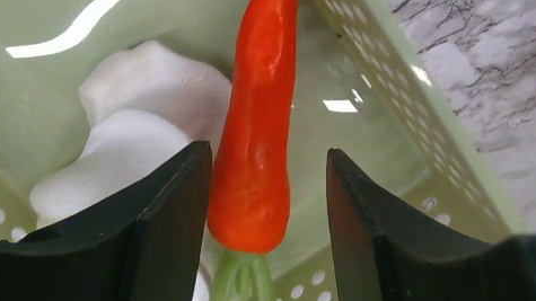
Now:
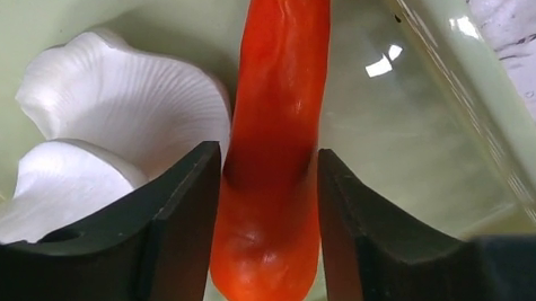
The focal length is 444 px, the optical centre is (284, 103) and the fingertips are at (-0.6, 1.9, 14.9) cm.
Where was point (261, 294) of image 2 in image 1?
[249, 237]
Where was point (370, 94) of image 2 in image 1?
[321, 90]
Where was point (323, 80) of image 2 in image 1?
[293, 79]
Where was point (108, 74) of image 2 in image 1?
[154, 73]
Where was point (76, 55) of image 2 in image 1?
[132, 59]
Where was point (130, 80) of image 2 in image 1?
[169, 76]
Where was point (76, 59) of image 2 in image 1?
[131, 61]
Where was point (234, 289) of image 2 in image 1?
[228, 235]
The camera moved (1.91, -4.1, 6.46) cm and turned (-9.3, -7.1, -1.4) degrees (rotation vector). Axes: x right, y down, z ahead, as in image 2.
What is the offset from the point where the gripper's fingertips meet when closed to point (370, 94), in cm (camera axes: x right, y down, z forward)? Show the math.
Match in image 1: (321, 90)
Lens distortion: small
Without the rotation = (321, 90) rotated by (9.3, 7.1, 1.4) degrees = (380, 18)
Parallax in y = 18 - 94 = -76 px
Pixels from centre = 18 - 103 = -85 px
Depth = (focal length * move down - pixels from centre * move ahead) / parallax = (444 * (-4.1) - (-85) * 6.46) / (-76) = (-1820.4 - (-549.1)) / (-76) = -1271.3 / (-76) = 16.7 cm
Right of the camera = (x - centre x) * depth / focal length = (370 - 284) * 16.7 / 444 = 3.2 cm
Down from the camera = (y - centre y) * depth / focal length = (94 - 103) * 16.7 / 444 = -0.3 cm
Offset = (right, down, depth) - fingertips = (3.2, -0.3, 16.7) - (-0.6, 1.9, 14.9) = (3.8, -2.2, 1.8) cm
Would closing now pinch that exact spot? no
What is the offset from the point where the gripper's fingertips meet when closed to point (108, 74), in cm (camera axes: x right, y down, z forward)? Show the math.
Match in image 1: (154, 73)
Lens distortion: small
Without the rotation = (154, 73) rotated by (9.3, 7.1, 1.4) degrees = (211, -2)
Parallax in x = 211 - 108 = 103 px
Pixels from centre = 211 - 284 = -73 px
Depth = (focal length * move right - pixels from centre * move ahead) / parallax = (444 * 1.91 - (-73) * 6.46) / 103 = (848.04 - (-471.58)) / 103 = 1319.62 / 103 = 12.8 cm
Right of the camera = (x - centre x) * depth / focal length = (108 - 284) * 12.8 / 444 = -5.1 cm
Down from the camera = (y - centre y) * depth / focal length = (74 - 103) * 12.8 / 444 = -0.8 cm
Offset = (right, down, depth) - fingertips = (-5.1, -0.8, 12.8) - (-0.6, 1.9, 14.9) = (-4.5, -2.7, -2.1) cm
Would closing now pinch that exact spot? no
